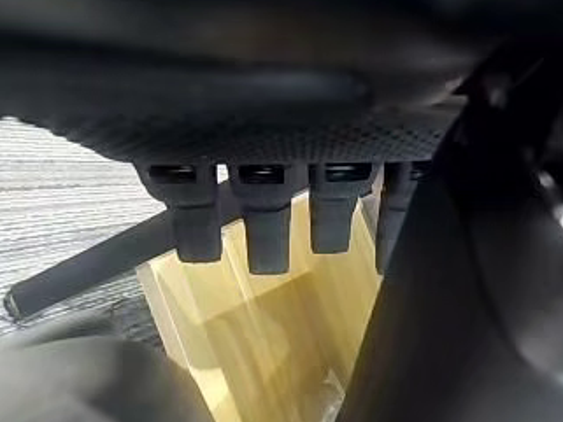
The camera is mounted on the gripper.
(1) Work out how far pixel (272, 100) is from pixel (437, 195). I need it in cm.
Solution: 2.3 centimetres.
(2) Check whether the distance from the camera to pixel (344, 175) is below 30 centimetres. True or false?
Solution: True.
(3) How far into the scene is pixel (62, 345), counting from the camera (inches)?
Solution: 3.1 inches.
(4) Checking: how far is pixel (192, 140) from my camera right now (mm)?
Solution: 78 millimetres.
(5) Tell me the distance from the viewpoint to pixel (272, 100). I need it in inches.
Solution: 2.5 inches.
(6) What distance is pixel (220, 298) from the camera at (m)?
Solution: 0.383 metres.
